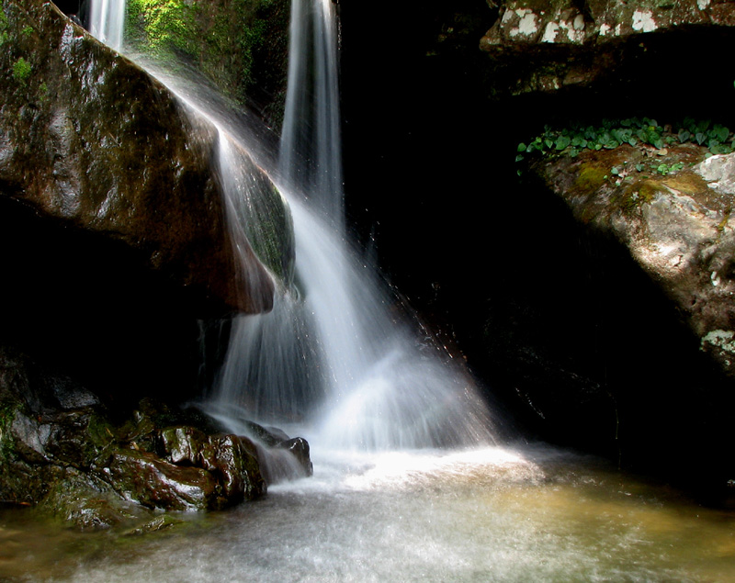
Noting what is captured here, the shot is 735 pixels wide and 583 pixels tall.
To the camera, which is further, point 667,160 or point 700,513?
point 667,160

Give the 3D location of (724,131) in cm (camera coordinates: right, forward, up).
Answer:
(314, 475, 141)

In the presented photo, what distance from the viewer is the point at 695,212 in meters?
4.26

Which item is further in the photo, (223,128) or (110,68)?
(223,128)

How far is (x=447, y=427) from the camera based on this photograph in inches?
246

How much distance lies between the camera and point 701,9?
14.6ft

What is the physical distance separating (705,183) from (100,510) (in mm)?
5083

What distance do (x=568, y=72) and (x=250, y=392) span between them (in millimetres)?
4800

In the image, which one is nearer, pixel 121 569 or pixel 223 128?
pixel 121 569

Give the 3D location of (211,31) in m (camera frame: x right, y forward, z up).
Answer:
(-2.31, 8.02, 3.86)

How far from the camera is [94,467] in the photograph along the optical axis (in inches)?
148

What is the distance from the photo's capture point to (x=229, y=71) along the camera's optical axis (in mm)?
8031

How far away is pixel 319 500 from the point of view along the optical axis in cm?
395

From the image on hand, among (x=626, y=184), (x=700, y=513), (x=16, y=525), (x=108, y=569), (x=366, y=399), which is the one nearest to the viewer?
(x=108, y=569)

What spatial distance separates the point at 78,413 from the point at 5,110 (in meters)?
2.19

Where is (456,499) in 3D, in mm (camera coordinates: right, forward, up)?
(662, 4027, -1557)

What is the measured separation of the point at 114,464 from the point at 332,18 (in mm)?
6902

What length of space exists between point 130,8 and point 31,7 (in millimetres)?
5264

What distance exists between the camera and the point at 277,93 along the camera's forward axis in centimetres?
838

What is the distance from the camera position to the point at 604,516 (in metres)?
3.73

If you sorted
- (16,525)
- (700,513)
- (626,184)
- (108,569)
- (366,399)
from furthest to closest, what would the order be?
(366,399), (626,184), (700,513), (16,525), (108,569)

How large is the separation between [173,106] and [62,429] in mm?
2440

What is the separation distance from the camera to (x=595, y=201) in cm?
484
